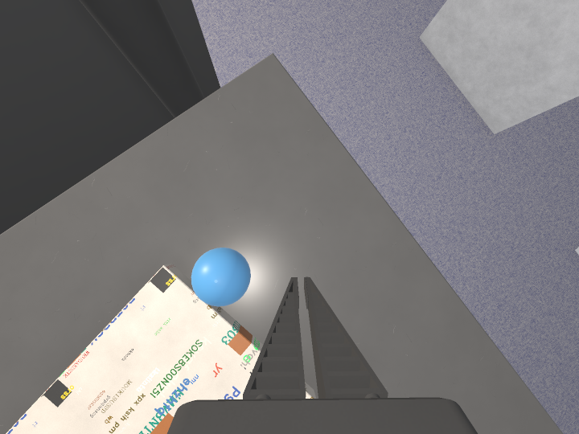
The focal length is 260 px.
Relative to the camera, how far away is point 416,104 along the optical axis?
1.28m

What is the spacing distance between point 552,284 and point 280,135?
1667mm

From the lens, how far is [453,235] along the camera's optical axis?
4.101ft

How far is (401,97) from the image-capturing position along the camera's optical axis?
4.204 feet

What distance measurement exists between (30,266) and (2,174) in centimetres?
42.8

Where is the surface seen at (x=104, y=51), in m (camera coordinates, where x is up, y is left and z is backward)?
(0.287, 0.319, -0.452)

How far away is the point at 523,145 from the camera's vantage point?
4.304ft

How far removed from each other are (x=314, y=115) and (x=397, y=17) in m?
1.43

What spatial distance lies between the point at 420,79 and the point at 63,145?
1452 millimetres

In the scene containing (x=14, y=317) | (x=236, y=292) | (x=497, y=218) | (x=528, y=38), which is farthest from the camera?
(x=497, y=218)

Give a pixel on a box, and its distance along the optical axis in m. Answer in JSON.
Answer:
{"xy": [149, 366], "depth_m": 0.254}

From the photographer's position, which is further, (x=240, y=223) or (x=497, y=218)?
(x=497, y=218)

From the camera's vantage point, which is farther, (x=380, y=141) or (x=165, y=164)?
(x=380, y=141)

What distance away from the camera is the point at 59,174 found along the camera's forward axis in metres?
0.64

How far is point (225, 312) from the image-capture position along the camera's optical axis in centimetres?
28.1

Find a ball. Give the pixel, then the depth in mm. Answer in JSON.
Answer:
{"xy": [220, 276], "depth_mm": 231}

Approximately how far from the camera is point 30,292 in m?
0.27

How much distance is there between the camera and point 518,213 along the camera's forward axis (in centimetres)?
128.3

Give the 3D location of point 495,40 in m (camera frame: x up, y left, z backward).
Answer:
(0.708, -0.828, -1.048)
